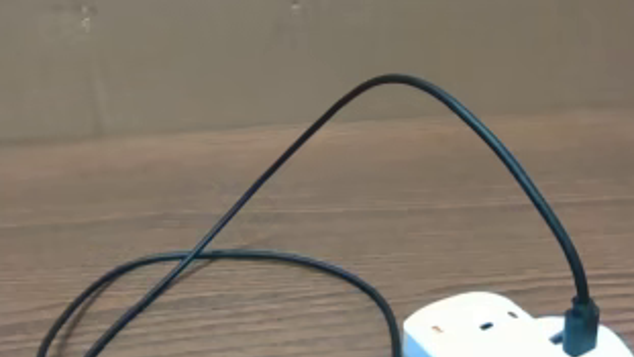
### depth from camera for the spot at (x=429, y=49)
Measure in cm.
Approximately 59.3 centimetres.

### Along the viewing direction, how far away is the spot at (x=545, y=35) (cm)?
Approximately 59.2 centimetres.

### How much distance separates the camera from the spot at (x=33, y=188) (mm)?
Approximately 527 millimetres.

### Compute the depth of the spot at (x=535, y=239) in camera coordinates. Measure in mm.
Approximately 433 millimetres.

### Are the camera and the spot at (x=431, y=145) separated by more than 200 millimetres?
Yes.

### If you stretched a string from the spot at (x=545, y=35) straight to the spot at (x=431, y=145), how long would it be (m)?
Approximately 0.149 metres.

